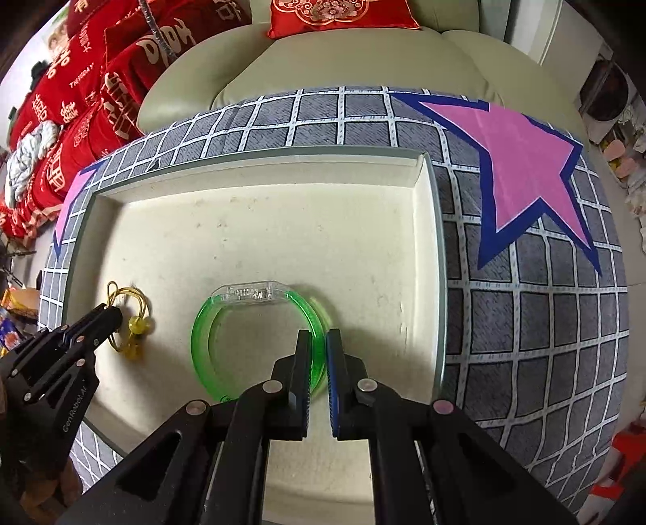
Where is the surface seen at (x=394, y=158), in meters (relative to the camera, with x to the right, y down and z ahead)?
(0.042, -0.063, 0.119)

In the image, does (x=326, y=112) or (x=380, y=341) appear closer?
(x=380, y=341)

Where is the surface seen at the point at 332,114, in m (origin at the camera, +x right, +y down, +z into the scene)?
(0.013, -0.131, 0.170)

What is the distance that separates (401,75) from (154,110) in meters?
0.494

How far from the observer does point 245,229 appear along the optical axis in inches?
6.03

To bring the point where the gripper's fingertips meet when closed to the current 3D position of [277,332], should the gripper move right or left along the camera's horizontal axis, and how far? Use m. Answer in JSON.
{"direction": "left", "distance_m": 0.023}

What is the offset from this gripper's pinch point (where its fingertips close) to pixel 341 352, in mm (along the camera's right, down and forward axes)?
(9, -6, -34)

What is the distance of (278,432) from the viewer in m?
0.060

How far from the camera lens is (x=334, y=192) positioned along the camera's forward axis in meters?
0.150

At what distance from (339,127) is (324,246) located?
100mm

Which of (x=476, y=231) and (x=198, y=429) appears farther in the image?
(x=476, y=231)

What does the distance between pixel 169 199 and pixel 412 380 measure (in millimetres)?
217

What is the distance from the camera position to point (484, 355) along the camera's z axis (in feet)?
0.376

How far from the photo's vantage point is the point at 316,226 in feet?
0.480

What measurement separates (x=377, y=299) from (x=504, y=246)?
0.310ft

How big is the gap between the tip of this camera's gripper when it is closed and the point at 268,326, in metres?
0.030

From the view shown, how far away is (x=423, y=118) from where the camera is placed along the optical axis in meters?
0.157

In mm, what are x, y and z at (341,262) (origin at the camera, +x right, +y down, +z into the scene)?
(14, -7, 139)

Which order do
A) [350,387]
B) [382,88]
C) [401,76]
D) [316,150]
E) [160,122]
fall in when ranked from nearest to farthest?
[350,387]
[316,150]
[382,88]
[401,76]
[160,122]

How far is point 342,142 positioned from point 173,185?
0.132 m

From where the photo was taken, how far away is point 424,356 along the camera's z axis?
109 mm

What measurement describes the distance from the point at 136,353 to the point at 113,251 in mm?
102

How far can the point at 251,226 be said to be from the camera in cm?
15.3

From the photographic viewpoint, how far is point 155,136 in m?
0.214

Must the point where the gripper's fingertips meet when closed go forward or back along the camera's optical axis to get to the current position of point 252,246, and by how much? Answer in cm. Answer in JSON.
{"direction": "forward", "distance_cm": 2.0}

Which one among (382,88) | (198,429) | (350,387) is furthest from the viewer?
(382,88)

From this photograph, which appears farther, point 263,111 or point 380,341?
point 263,111
